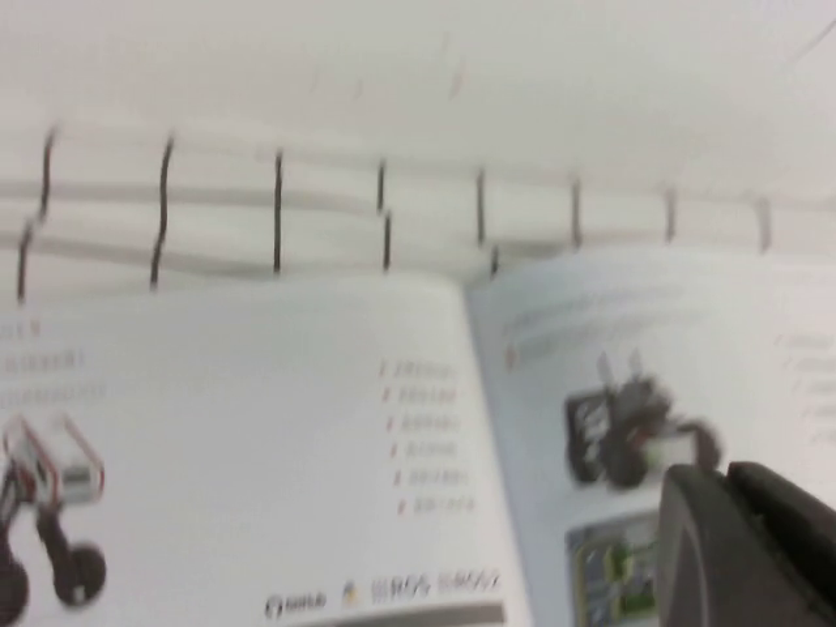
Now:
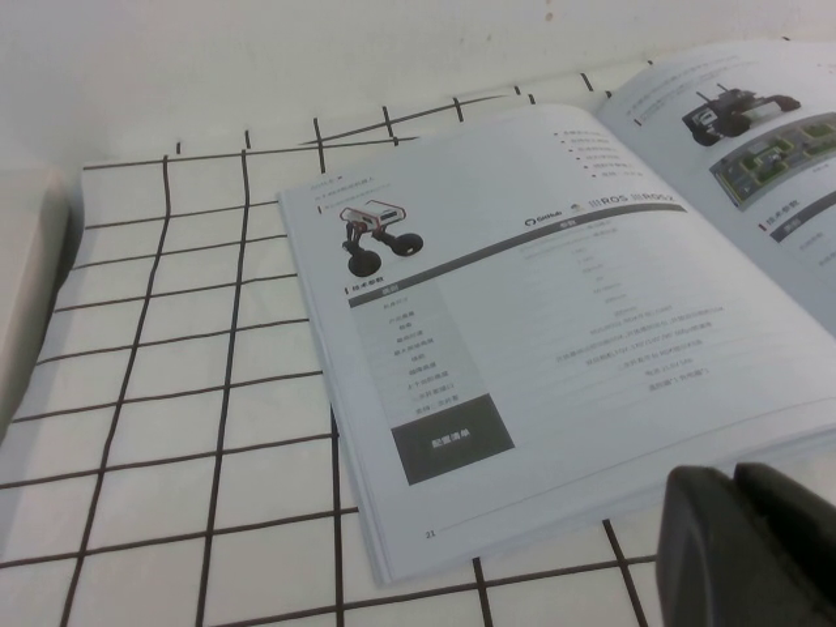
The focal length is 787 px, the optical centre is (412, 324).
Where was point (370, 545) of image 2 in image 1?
out of view
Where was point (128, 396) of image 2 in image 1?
out of view
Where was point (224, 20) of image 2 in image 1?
out of view
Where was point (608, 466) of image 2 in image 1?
out of view
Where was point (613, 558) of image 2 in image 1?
out of view
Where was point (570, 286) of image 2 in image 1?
out of view
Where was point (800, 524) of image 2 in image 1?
on the gripper
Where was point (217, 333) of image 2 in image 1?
out of view
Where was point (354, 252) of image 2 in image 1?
out of view
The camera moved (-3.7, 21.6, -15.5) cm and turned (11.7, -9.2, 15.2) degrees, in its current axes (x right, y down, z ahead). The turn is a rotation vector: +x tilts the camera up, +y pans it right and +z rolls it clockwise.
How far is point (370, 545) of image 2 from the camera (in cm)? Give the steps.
Match in image 1: out of view, so can't triangulate
Depth ≈ 28.9 cm
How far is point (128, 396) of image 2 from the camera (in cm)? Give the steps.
Match in image 1: out of view, so can't triangulate
Depth ≈ 36.5 cm
